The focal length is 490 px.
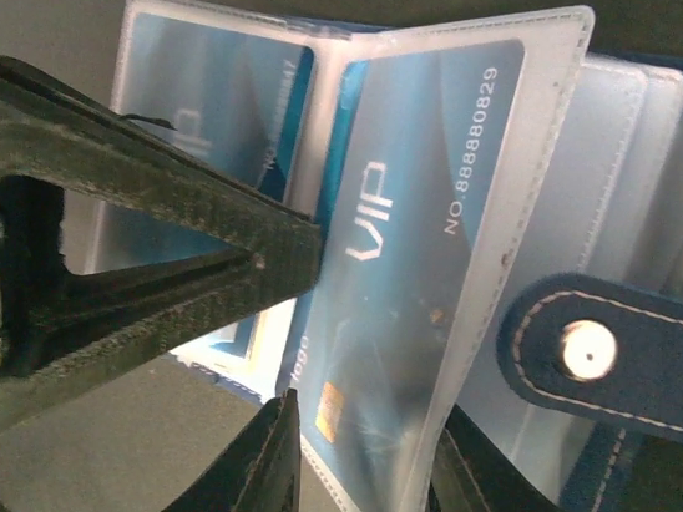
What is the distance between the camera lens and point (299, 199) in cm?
12.1

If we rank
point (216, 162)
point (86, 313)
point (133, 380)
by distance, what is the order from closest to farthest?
1. point (86, 313)
2. point (216, 162)
3. point (133, 380)

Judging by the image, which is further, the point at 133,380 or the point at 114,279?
the point at 133,380

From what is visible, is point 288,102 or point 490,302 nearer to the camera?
point 490,302

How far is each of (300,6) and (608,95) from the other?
0.080 meters

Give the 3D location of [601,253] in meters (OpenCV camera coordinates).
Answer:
(0.046, 0.000, 0.085)

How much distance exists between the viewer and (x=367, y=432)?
97 millimetres

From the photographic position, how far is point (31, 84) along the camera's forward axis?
0.095m

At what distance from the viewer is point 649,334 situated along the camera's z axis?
2.52 inches

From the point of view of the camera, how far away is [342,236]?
10.8 centimetres

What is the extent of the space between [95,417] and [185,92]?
120 mm

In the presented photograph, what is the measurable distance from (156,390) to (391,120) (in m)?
0.116

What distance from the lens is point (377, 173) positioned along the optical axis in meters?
0.100

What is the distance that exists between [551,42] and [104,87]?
146mm

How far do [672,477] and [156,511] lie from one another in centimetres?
14.8

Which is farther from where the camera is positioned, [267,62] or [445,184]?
[267,62]

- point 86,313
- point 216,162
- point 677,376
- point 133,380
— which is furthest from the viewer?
point 133,380

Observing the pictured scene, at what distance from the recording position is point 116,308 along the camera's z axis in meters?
0.105

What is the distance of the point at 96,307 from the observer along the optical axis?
106 mm

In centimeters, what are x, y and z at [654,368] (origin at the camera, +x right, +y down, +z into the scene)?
(4.2, 1.5, 6.5)

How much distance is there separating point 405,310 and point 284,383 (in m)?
0.047

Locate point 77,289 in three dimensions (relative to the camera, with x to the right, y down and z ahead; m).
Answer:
(-0.061, 0.008, 0.112)

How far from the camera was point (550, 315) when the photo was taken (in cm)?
6.3
